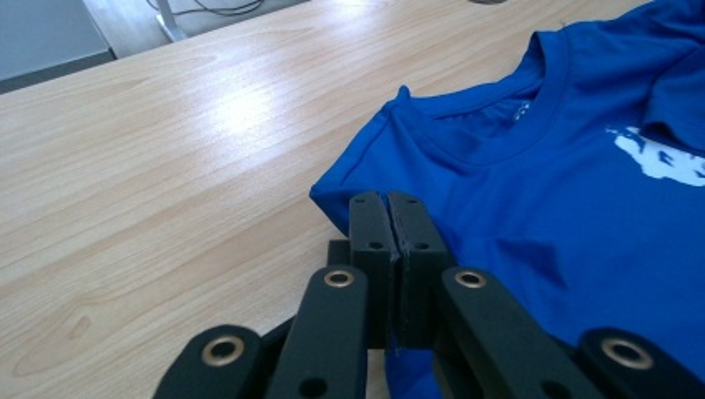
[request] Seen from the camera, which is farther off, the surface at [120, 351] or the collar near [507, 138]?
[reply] collar near [507, 138]
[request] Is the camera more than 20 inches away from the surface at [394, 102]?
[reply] no
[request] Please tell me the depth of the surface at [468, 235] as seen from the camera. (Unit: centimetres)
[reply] 17.1
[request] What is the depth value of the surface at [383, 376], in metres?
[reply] 0.120
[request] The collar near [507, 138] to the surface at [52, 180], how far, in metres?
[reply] 0.257
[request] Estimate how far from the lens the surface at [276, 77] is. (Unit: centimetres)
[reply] 25.7
